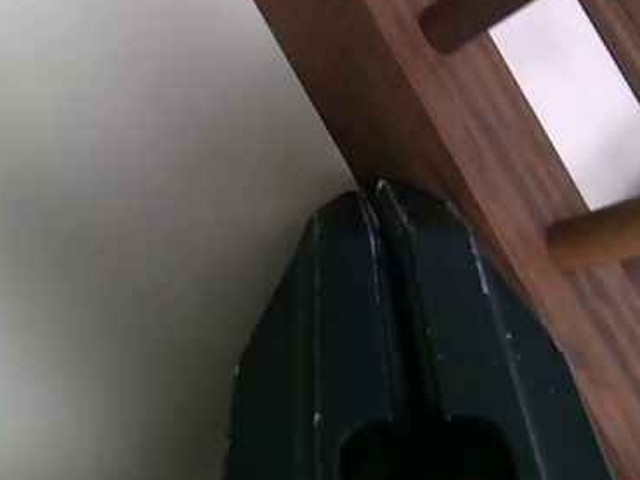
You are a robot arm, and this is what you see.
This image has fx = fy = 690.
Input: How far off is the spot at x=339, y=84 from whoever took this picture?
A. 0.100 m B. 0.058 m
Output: A
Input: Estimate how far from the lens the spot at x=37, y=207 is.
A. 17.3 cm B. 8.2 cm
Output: B
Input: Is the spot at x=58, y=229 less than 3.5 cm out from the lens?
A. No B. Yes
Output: A
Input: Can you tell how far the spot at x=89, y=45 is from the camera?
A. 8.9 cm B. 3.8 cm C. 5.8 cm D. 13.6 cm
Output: A
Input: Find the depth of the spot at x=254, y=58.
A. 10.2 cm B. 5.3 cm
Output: A
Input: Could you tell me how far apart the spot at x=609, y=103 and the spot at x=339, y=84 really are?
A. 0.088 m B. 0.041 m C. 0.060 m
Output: A
